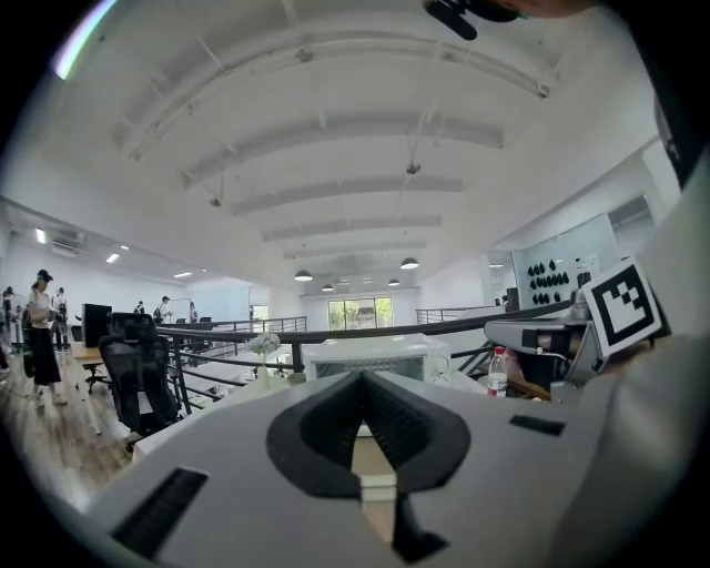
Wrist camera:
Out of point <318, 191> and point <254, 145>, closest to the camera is point <254, 145>.
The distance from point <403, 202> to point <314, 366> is 4.11 meters.
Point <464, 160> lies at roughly 2.30 meters from the camera.
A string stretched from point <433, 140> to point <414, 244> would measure 3.68 meters.
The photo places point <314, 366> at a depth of 0.44 meters.
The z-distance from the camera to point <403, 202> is 3.67 meters.
